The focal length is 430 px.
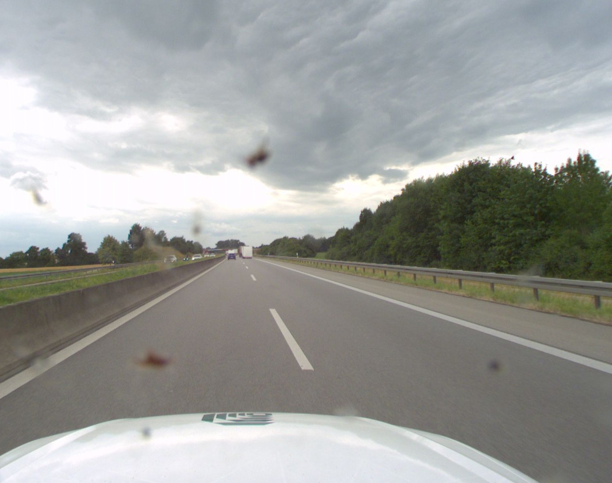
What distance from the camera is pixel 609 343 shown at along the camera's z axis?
24.4 ft

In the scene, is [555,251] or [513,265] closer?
[555,251]

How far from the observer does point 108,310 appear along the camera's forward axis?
9624mm

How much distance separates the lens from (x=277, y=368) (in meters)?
5.54

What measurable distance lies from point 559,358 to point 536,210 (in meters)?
48.7

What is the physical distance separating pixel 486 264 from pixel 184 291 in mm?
46404

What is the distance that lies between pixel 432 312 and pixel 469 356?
4.49 metres

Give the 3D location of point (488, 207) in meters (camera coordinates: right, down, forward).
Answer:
(20.57, -3.82, 55.33)

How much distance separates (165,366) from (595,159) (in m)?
53.0

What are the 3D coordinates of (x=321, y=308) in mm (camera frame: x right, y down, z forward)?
(288, 1733, 11555)

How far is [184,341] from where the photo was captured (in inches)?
279

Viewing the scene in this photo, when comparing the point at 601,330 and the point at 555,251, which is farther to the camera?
the point at 555,251

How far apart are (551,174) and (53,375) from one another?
181 feet

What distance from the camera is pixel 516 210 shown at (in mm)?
50535

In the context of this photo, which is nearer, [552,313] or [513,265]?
[552,313]

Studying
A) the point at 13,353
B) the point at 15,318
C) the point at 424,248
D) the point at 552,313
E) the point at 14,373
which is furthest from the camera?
the point at 424,248

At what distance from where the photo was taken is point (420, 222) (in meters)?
77.6

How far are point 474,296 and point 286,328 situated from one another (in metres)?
7.87

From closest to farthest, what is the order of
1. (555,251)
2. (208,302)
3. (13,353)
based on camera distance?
1. (13,353)
2. (208,302)
3. (555,251)

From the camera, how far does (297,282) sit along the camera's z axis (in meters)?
21.0

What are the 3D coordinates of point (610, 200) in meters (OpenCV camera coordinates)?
(29.36, -3.99, 49.09)

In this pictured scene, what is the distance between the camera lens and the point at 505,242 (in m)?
52.3

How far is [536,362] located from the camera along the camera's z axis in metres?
6.17
